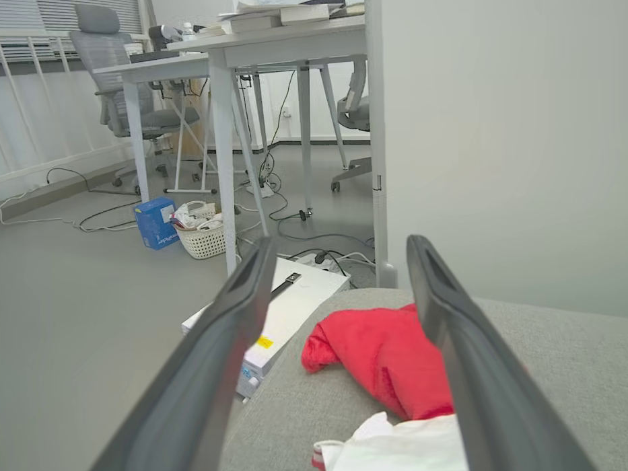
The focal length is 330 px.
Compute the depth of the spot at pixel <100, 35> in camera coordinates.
about 210.4 cm
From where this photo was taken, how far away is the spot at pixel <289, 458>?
about 28.8 cm
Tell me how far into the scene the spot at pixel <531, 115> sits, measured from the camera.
about 49.0 cm
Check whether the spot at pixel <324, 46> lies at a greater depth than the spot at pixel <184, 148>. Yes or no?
no
